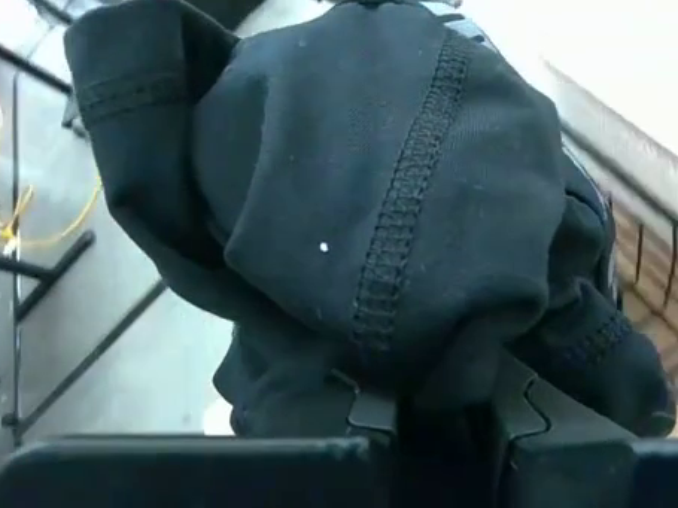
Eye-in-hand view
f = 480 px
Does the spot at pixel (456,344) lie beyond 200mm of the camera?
no

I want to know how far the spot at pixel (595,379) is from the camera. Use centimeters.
10.8

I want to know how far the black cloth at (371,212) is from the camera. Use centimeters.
8.9

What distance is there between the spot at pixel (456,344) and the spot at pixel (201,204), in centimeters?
6.5

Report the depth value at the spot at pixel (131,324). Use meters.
2.270

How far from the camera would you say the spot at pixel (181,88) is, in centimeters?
10.8

